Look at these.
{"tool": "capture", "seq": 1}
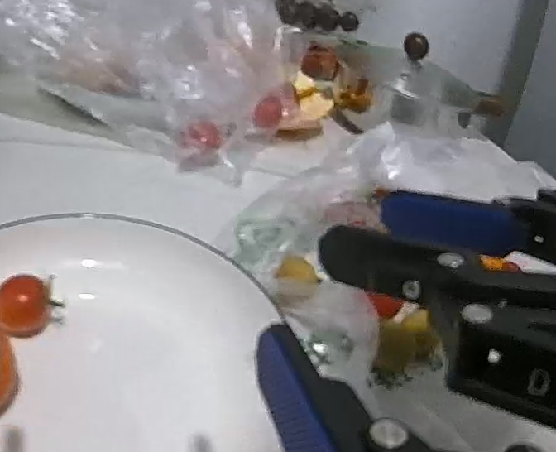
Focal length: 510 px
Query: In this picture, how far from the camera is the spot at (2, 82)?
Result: ~43.4 cm.
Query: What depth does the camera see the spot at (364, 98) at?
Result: ~49.0 cm.
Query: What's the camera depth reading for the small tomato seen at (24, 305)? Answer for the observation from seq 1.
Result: ~19.6 cm.
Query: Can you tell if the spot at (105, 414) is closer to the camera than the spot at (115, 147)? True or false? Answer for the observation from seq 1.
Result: True.
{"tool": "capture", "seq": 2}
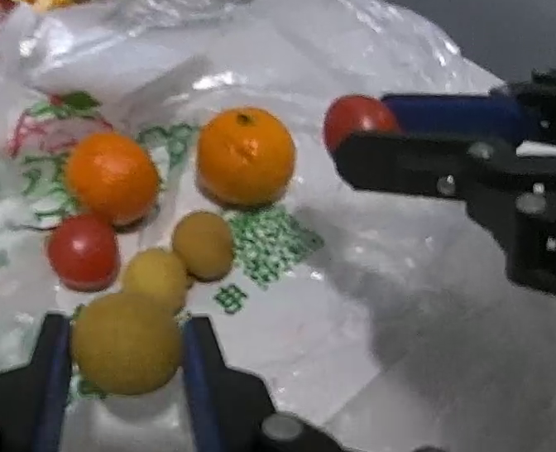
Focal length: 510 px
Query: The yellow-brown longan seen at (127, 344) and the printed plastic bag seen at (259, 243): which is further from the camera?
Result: The printed plastic bag.
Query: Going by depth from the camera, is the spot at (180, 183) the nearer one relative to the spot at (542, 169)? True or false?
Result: False.
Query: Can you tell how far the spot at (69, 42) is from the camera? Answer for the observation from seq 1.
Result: ~35.3 cm.
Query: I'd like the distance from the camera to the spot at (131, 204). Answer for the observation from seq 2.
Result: ~19.6 cm.
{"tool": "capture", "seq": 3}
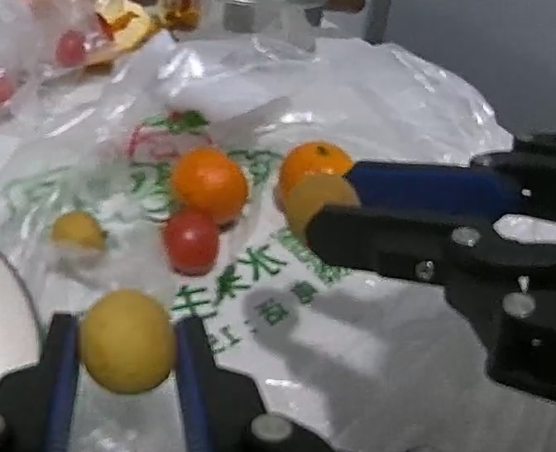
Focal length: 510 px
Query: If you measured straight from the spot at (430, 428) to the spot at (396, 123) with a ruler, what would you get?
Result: ~17.5 cm.
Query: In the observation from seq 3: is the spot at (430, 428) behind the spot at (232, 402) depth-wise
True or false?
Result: True.
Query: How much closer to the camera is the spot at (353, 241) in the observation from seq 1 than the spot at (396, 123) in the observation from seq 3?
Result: 13.9 cm.
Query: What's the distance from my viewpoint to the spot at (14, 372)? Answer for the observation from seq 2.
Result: ~8.7 cm.
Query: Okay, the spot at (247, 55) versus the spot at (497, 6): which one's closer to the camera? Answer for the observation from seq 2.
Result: The spot at (247, 55).
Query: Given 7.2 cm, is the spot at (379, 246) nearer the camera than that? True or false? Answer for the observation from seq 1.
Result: False.
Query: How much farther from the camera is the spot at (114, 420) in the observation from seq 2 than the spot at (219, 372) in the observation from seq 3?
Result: 5.4 cm.
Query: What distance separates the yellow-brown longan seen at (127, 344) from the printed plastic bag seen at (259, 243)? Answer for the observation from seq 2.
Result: ~11.8 cm.
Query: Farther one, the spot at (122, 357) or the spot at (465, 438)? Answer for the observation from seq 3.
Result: The spot at (465, 438).
